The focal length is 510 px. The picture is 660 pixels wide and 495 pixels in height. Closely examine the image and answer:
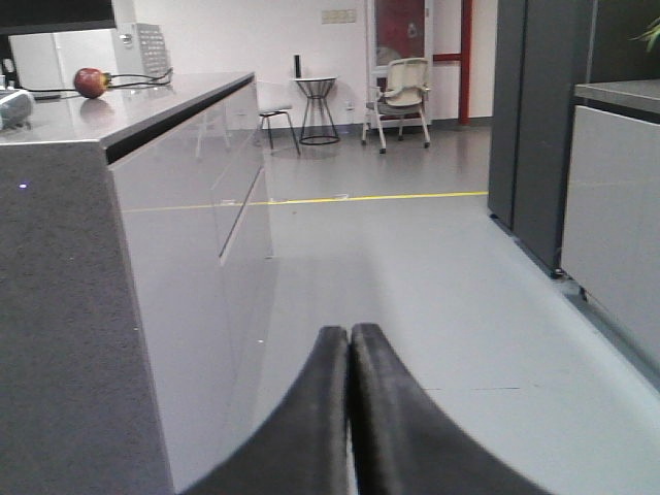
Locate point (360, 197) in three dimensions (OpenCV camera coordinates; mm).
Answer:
(303, -199, 3676)

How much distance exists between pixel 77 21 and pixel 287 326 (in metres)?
1.25

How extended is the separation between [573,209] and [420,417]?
2.17m

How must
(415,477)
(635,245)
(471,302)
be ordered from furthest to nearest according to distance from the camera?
(471,302) → (635,245) → (415,477)

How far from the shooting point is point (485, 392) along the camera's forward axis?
5.198 ft

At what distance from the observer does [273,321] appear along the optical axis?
2047 mm

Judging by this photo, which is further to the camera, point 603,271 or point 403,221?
point 403,221

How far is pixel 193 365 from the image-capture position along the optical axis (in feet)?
3.51

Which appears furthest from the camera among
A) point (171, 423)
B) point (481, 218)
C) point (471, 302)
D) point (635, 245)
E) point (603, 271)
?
point (481, 218)

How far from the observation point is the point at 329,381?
3.53 inches

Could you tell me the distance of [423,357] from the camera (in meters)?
1.77

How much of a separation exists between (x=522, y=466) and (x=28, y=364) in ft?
3.84

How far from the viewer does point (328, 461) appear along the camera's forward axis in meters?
0.07

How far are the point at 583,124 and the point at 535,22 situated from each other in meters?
0.66

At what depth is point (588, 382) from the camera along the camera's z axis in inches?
63.11

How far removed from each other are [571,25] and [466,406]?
148.1 cm

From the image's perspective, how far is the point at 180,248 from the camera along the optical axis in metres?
1.01

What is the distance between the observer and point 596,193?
1837 millimetres

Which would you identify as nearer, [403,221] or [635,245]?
[635,245]

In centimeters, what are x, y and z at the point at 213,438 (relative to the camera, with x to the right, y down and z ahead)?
(-25.1, 51.5, 123.4)

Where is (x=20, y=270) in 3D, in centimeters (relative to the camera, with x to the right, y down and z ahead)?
(-39.7, 6.1, 68.4)

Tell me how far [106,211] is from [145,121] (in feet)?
0.69
